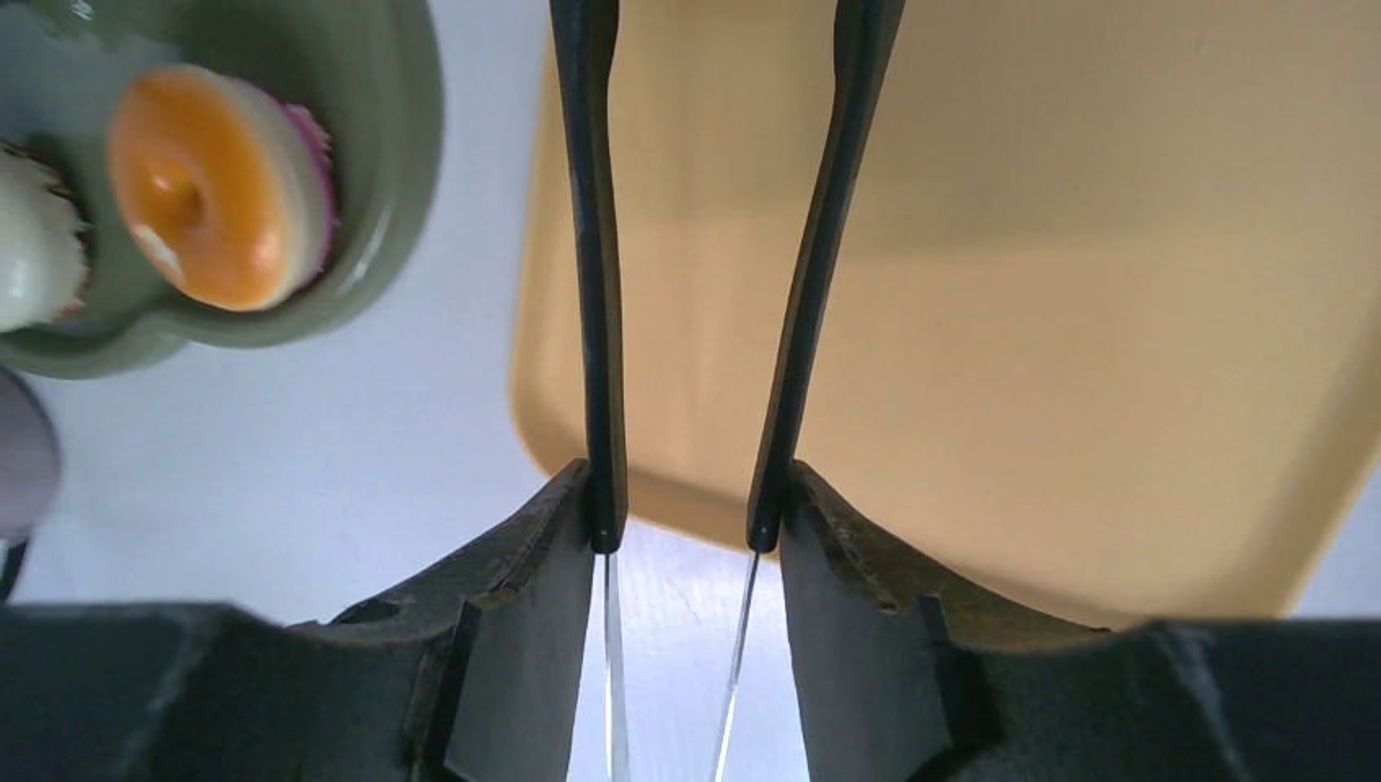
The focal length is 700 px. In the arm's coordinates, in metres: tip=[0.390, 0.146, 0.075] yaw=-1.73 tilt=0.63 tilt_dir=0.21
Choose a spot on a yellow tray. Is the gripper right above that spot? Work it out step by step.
Yellow tray: at (1095, 408)
Going straight down, the gripper lands at: (747, 383)
Error right in the image ~ 0.094 m
Error up in the image ~ 0.001 m
Image right, in the arm's axes = (cos(yaw), sin(yaw)) = (cos(-1.73), sin(-1.73)) = (-0.159, -0.987)
Image up, in the arm's axes = (-sin(yaw), cos(yaw)) = (0.987, -0.159)
Move = error right * image right + error up * image up = 0.094 * (-0.159, -0.987) + 0.001 * (0.987, -0.159) = (-0.014, -0.093) m
New position = tip + move = (0.390, 0.146) + (-0.014, -0.093) = (0.376, 0.053) m
Length of the move = sqrt((-0.014)**2 + (-0.093)**2) = 0.094 m
Lined up (within 0.02 m)? 0.094 >= 0.02, so no
